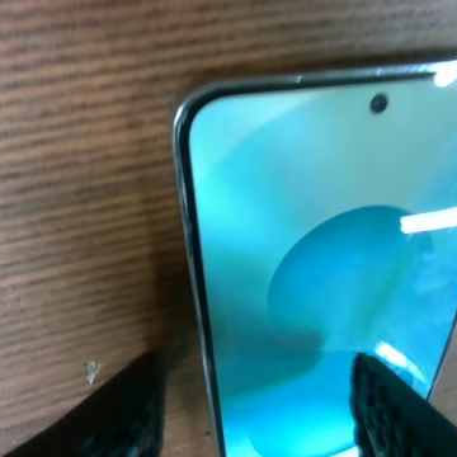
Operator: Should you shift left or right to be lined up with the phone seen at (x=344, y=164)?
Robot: Right
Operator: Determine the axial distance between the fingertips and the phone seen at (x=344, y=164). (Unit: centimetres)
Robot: 0.9 centimetres
